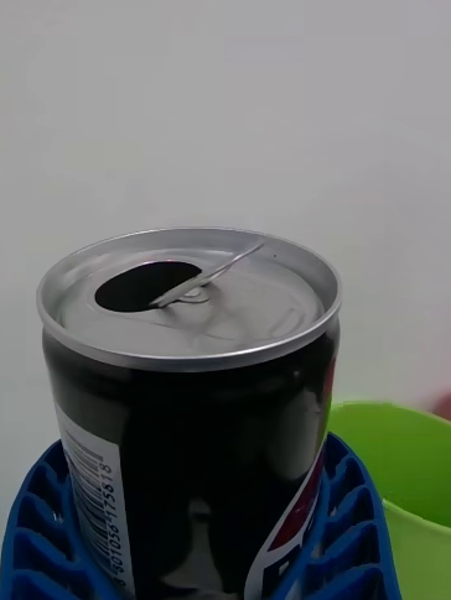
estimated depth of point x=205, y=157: 296 mm
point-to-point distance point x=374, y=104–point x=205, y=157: 145 mm
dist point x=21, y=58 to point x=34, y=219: 80 mm
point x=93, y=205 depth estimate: 270 mm
